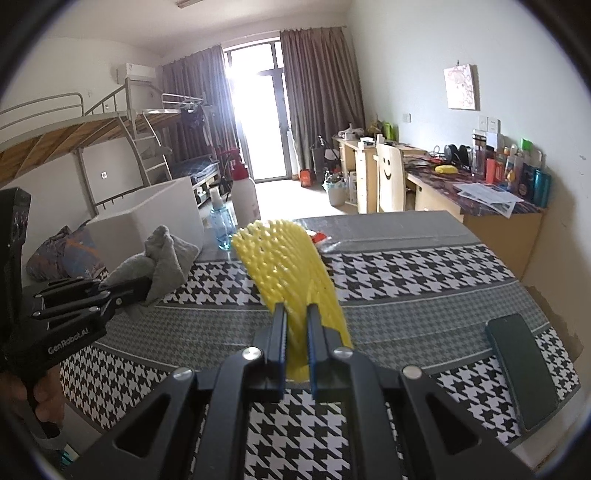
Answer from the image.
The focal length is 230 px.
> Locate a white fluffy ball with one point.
Not visible
> Locate a cluttered desk with one point.
<480, 192>
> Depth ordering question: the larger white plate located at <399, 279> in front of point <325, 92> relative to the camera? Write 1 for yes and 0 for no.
Not in view
